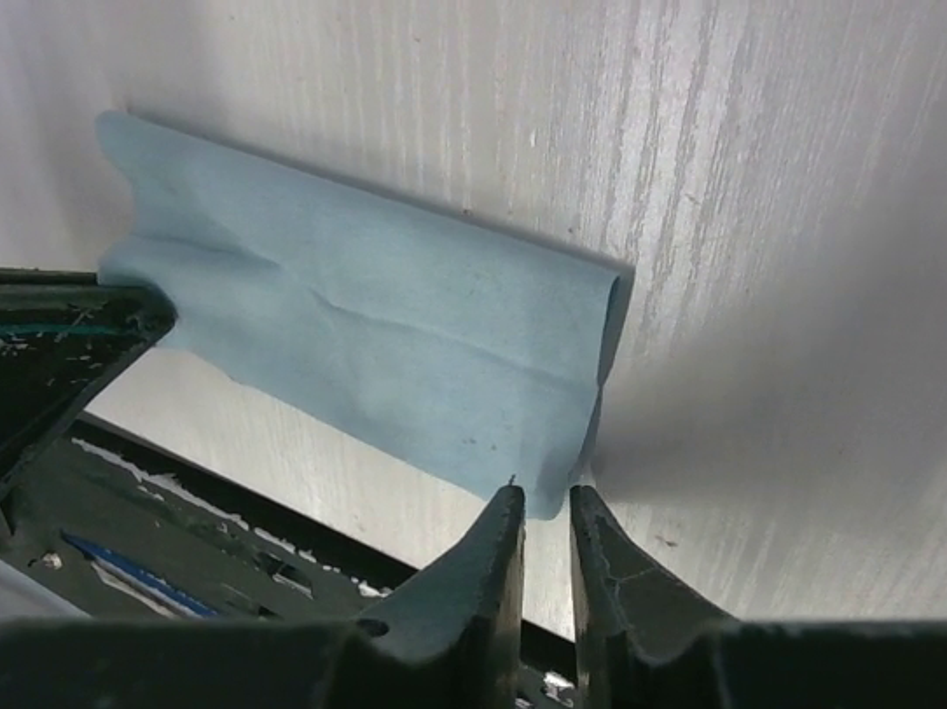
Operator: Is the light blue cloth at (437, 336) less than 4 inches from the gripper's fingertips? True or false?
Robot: true
